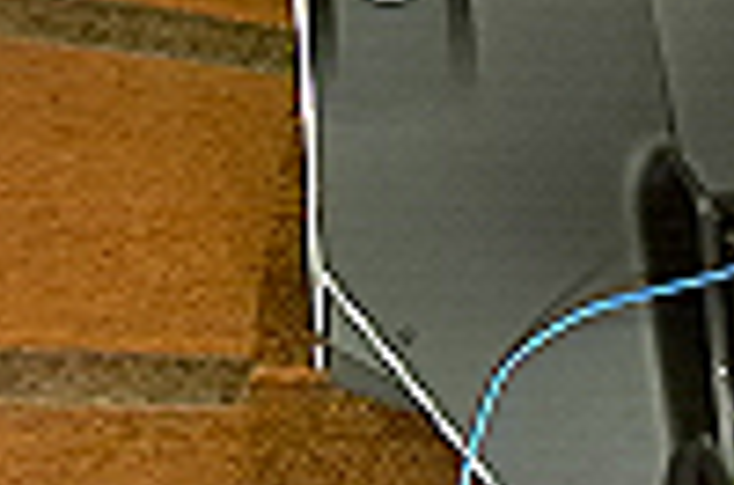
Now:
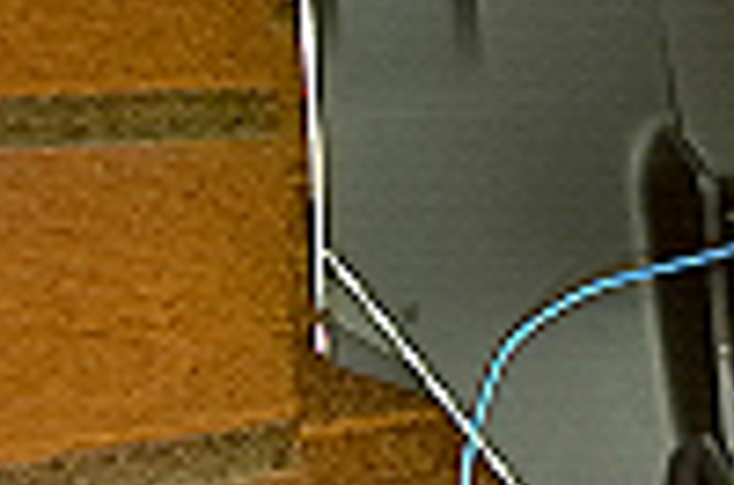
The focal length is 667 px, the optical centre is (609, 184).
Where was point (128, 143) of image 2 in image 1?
[146, 54]
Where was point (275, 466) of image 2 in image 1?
[222, 400]
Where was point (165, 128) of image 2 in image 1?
[185, 49]
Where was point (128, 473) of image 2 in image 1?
[75, 379]
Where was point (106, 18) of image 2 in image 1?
out of view
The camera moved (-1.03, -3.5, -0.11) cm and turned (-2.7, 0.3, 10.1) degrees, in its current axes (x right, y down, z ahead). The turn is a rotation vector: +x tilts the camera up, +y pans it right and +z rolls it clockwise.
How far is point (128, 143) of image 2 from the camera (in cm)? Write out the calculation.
Match in image 1: (146, 54)
Lens distortion: small
With the camera's turn undone = (146, 54) rotated by (2.7, -0.3, -10.1) degrees = (119, 106)
Parallax in y = 106 − 143 = -37 px
Pixels from centre = 106 − 184 = -78 px
Depth = (focal length × move down − pixels from centre × move ahead) / parallax = (667 × (-3.5) − (-78) × (-0.11)) / (-37) = (-2334.5 − 8.58) / (-37) = -2343.08 / (-37) = 63.3 cm
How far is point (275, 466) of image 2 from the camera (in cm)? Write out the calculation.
Match in image 1: (222, 400)
Lens distortion: small
With the camera's turn undone = (222, 400) rotated by (2.7, -0.3, -10.1) degrees = (264, 430)
Parallax in y = 430 − 466 = -36 px
Pixels from centre = 430 − 184 = 246 px
Depth = (focal length × move down − pixels from centre × move ahead) / parallax = (667 × (-3.5) − 246 × (-0.11)) / (-36) = (-2334.5 − (-27.06)) / (-36) = -2307.44 / (-36) = 64.1 cm
